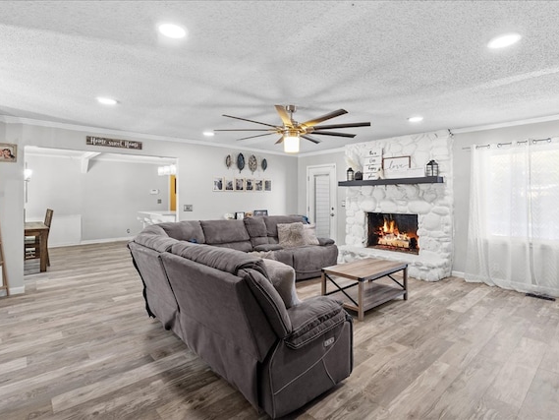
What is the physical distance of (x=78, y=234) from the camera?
8507 millimetres

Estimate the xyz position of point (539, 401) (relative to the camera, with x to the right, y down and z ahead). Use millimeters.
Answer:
(1670, 1229, 1994)

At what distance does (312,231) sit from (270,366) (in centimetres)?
393

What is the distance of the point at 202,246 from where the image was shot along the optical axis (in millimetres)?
2245

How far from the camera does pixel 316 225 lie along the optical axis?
24.6 ft

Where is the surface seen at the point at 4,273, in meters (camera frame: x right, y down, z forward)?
(-3.60, 0.84, 4.31)

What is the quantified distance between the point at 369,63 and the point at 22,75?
9.90ft

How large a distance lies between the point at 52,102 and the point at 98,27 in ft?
7.20

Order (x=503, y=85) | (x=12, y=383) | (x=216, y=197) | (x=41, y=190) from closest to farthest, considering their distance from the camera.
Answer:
1. (x=12, y=383)
2. (x=503, y=85)
3. (x=216, y=197)
4. (x=41, y=190)

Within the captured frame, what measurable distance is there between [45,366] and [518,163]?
5.69m

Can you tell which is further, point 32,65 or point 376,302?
point 376,302

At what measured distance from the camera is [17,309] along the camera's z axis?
3816 mm

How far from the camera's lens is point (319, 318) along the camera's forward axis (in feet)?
6.57

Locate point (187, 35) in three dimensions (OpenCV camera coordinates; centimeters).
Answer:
(-61, -115, 213)

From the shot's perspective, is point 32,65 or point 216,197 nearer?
point 32,65

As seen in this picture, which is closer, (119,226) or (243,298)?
(243,298)

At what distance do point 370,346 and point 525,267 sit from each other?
3.05 meters

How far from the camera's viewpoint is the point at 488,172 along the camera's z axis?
15.0ft

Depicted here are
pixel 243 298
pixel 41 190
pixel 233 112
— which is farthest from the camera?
pixel 41 190

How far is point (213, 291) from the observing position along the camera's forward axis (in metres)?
1.89

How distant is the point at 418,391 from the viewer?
2115 millimetres

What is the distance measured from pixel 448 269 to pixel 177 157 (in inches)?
197

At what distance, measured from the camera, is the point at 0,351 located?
2.78 m
